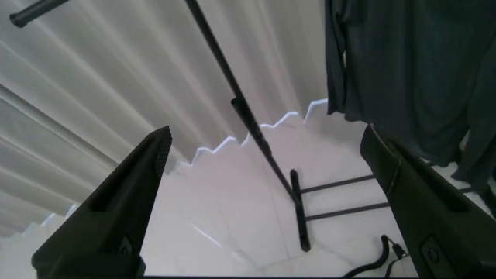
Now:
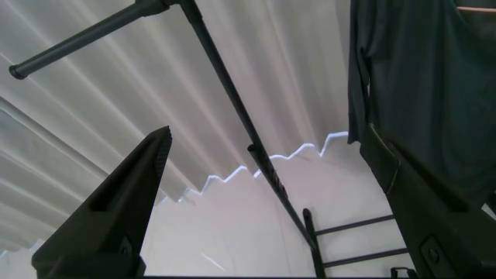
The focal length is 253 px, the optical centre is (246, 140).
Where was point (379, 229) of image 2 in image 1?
[357, 187]
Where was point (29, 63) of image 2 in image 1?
[28, 11]
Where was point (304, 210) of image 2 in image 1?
[292, 171]
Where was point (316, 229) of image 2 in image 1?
[301, 188]
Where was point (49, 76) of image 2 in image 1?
[34, 46]
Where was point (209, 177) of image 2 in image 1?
[198, 149]
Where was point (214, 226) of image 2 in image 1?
[205, 194]
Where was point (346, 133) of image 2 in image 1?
[326, 101]
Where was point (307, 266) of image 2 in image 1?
[294, 222]
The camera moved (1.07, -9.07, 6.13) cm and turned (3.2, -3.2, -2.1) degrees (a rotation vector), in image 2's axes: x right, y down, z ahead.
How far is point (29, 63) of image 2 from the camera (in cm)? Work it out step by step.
In image 1: (28, 11)
Lens distortion: too large to triangulate
Estimated depth ≈ 42.9 cm
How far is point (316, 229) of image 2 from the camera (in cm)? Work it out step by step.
In image 1: (301, 188)
Lens distortion: small
Corrected for the turn = (301, 188) rotated by (-3.2, 3.2, 2.1) degrees = (315, 206)
Parallax in y = 206 - 229 = -23 px
Pixels from centre = 206 - 140 = 66 px
Depth = (focal length × move down - pixels from centre × move ahead) / parallax = (253 × (-9.07) - 66 × 6.13) / (-23) = (-2294.71 - 404.58) / (-23) = -2699.29 / (-23) = 117.4 cm
